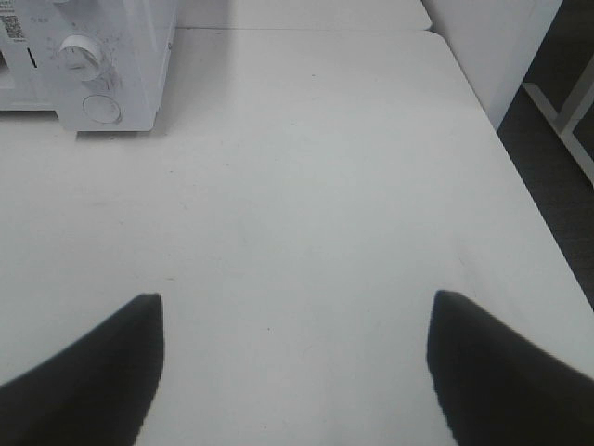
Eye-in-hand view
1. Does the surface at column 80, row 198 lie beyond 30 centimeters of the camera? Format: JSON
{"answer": true}
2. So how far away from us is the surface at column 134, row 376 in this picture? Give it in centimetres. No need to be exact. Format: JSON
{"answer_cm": 10}
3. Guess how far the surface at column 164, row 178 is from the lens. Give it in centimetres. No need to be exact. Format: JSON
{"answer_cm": 48}
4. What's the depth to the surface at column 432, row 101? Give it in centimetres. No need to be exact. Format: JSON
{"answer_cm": 60}
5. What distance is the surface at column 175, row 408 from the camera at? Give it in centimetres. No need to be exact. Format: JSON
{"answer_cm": 34}
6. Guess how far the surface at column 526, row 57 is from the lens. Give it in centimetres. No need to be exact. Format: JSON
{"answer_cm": 53}
